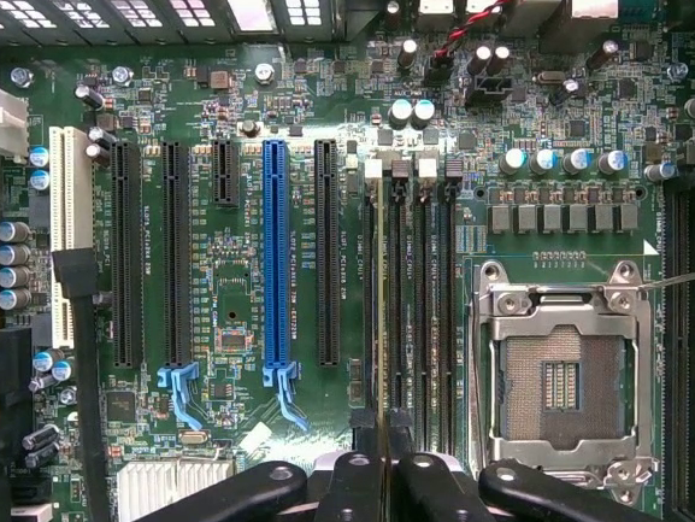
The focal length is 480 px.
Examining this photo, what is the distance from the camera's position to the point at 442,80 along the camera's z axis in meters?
0.19

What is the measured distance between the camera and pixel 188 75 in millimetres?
197

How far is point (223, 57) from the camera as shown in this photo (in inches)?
7.77

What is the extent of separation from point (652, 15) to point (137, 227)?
9.03 inches

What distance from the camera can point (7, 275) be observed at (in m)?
0.19

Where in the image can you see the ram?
(380, 287)

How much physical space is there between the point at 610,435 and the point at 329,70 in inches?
7.48

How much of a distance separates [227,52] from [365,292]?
11.5 centimetres

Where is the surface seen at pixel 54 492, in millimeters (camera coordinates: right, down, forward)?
(-123, 97, 197)

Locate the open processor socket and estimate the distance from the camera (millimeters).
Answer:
[565,377], 192 millimeters

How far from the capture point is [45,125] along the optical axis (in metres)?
0.20

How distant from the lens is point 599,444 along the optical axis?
19.0 centimetres

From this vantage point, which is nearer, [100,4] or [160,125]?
[100,4]

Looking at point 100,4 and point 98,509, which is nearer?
point 100,4

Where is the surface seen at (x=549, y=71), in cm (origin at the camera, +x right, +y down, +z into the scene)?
(8.3, -7.8, 19.4)

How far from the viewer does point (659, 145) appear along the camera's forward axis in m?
0.20

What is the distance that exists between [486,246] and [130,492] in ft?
0.57

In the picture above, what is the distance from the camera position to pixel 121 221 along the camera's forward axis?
193 millimetres

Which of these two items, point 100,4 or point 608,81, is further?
point 608,81
